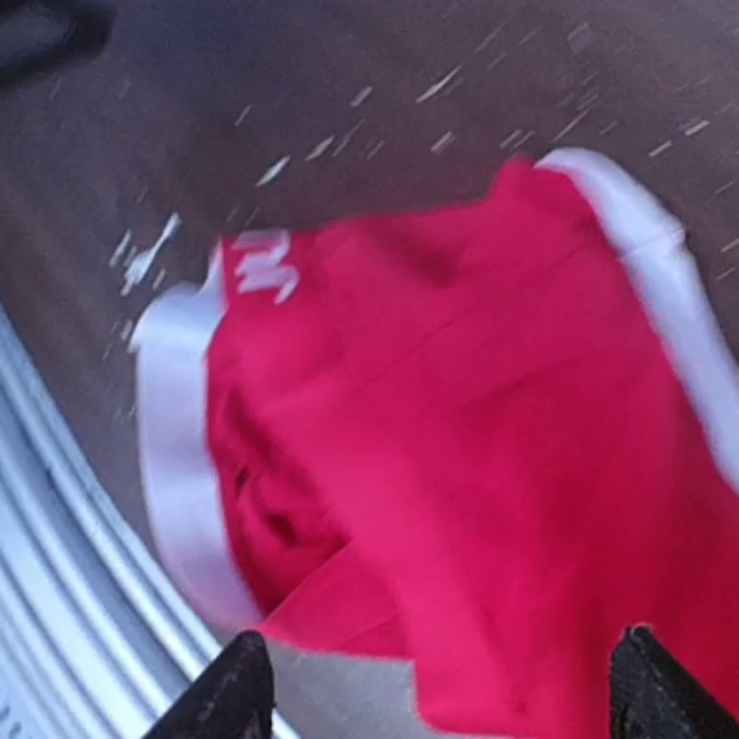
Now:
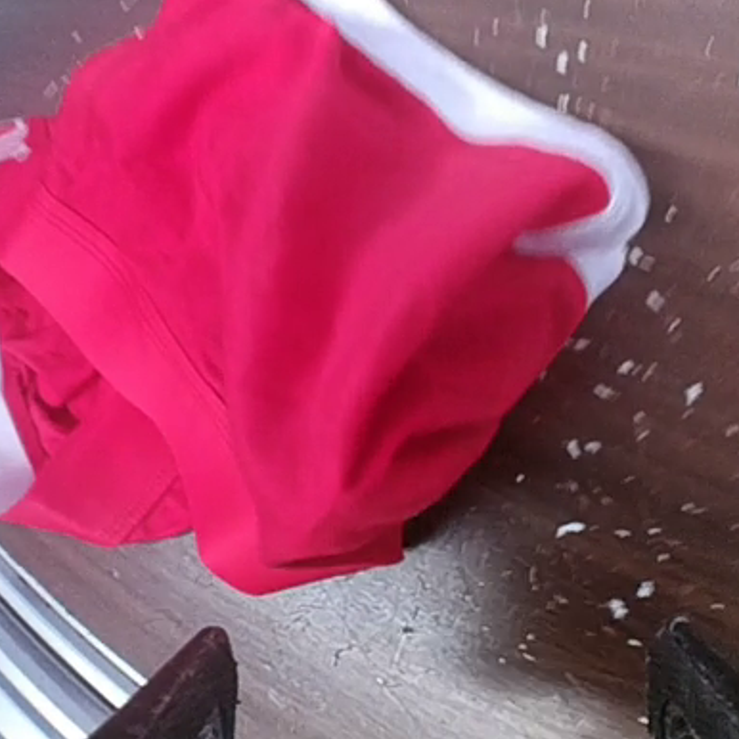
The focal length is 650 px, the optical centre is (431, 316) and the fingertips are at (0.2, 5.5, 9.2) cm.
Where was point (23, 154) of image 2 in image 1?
[288, 291]
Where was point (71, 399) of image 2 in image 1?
[294, 513]
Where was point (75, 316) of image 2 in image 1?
[350, 501]
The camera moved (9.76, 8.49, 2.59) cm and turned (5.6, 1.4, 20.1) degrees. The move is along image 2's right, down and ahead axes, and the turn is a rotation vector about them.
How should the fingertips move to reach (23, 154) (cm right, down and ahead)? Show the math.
In image 1: (288, 291)
Lens distortion: too large to triangulate
Estimated depth: about 19.5 cm
Right of the camera: about -14.5 cm
Down from the camera: about -5.8 cm
From the fingertips = (right, down, depth) - fingertips = (-14.5, -5.8, 19.5) - (0.2, 5.5, 9.2) = (-14.7, -11.3, 10.3) cm
If I closed now, would that point be between the fingertips? no
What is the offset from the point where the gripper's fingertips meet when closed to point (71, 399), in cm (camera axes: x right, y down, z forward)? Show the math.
In image 1: (294, 513)
Lens distortion: too large to triangulate
Estimated depth: about 19.5 cm
Right of the camera: about -12.1 cm
Down from the camera: about 2.8 cm
From the fingertips = (right, down, depth) - fingertips = (-12.1, 2.8, 19.5) - (0.2, 5.5, 9.2) = (-12.3, -2.7, 10.3) cm
If I closed now, would that point be between the fingertips? no
